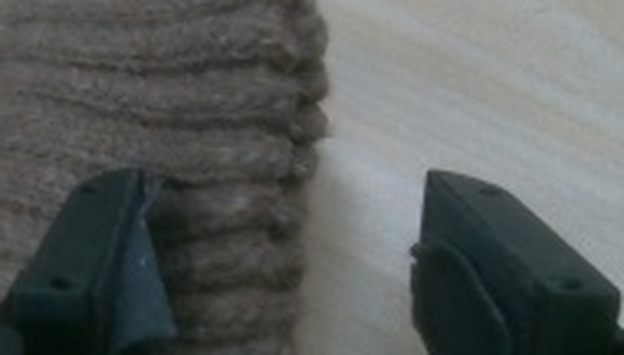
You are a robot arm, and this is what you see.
please estimate depth for the surface at (100, 343)
Answer in mm.

The surface at (100, 343) appears at a camera distance of 69 mm.

I'd like to know the distance between the surface at (106, 152) and the surface at (402, 18). Answer in mm.

Between the surface at (106, 152) and the surface at (402, 18), the distance is 70 mm.

Point to a cuff.

(178, 195)

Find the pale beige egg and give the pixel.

No pale beige egg in view, so I can't say.

